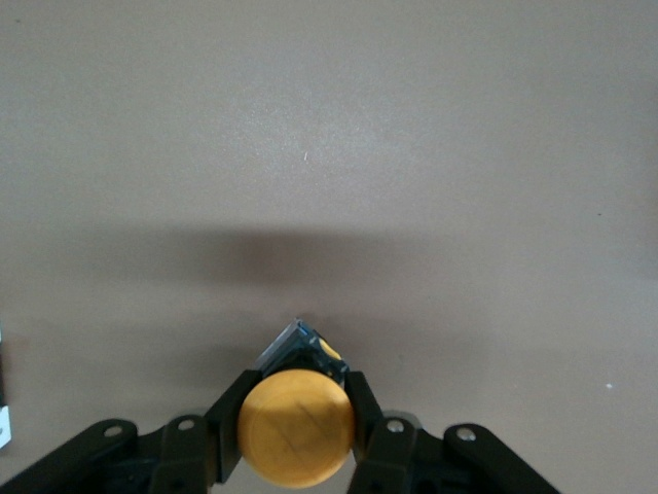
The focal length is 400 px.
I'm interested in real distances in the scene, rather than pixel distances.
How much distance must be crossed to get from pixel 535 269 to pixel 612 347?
0.072 m

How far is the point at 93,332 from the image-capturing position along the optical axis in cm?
21.7

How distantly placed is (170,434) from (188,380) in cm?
12.2

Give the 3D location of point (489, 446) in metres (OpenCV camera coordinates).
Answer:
(0.042, 0.052, 0.105)

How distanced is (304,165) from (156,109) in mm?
81

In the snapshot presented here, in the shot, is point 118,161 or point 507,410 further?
point 507,410

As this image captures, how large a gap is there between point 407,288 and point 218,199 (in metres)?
0.116

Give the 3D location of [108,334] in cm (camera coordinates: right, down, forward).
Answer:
(-12.3, 4.8, 21.7)

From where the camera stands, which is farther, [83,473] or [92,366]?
[92,366]

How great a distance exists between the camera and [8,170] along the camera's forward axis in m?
0.203

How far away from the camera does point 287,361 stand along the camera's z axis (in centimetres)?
17.0

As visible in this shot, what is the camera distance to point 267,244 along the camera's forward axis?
0.714 feet

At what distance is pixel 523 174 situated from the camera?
22.3 cm

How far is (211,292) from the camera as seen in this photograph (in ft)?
0.718

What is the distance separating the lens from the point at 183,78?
0.204 meters

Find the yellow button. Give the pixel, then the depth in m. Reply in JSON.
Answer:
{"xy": [295, 426], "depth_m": 0.131}

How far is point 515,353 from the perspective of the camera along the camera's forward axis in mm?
237

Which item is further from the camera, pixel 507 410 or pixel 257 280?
pixel 507 410
